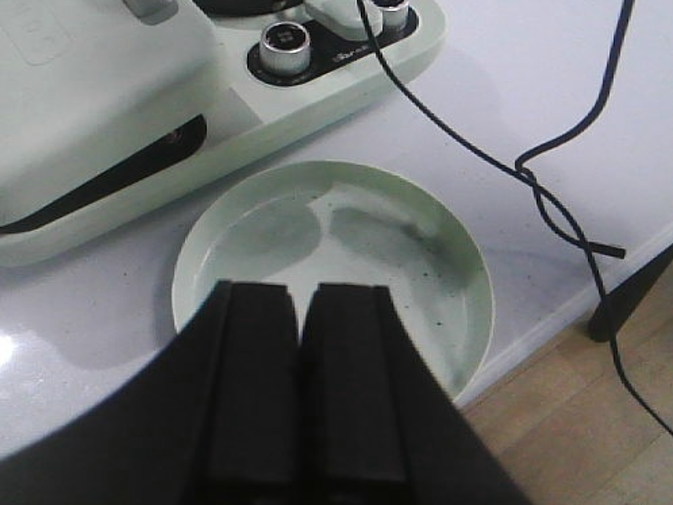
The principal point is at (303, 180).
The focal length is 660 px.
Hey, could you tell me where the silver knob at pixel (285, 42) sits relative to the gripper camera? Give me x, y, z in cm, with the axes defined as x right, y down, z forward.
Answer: (-1.2, -8.9, 42.9)
